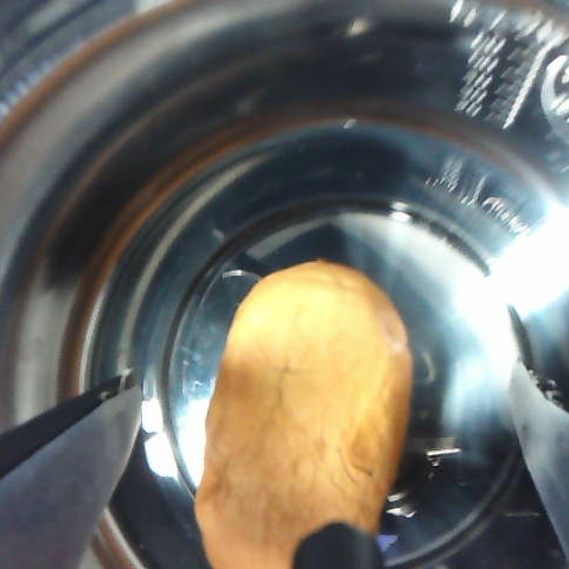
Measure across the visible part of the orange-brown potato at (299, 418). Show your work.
Physical span ≈ 4.9 cm
Edge pixels: (209, 406), (405, 433)
Span in the image = √((405 - 209)² + (433 - 406)²) = 198 px
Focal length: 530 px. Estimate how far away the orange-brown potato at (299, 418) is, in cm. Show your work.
Depth = focal length × physical span / span in the image = 530 × 4.9 / 198 = 13.1 cm
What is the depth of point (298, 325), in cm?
13.4
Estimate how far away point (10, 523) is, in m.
0.08
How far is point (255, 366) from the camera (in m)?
0.13
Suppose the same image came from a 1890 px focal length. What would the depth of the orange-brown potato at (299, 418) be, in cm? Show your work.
Depth = focal length × physical span / span in the image = 1890 × 4.9 / 198 = 46.8 cm
